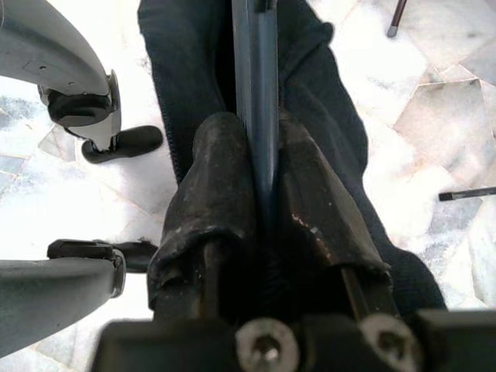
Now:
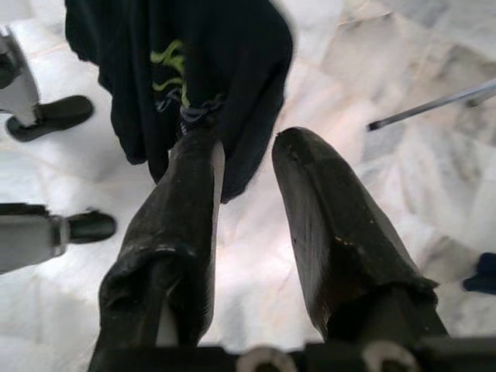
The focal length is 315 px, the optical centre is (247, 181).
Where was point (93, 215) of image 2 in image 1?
[144, 245]
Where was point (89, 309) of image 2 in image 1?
hidden
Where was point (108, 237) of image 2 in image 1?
hidden
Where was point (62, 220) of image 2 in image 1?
[121, 260]
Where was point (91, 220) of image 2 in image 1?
[143, 251]
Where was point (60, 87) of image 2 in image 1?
[136, 116]
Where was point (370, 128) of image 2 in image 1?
[441, 198]
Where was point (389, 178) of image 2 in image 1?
[457, 256]
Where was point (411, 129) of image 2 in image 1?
[488, 206]
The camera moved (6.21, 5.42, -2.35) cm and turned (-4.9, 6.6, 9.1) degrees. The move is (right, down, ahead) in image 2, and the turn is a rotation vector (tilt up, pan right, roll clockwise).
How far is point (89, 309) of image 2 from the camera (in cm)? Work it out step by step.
Match in image 1: hidden, so can't triangulate
Depth ≈ 74.7 cm
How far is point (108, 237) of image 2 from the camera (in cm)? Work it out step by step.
Match in image 1: hidden, so can't triangulate
Depth ≈ 76.1 cm
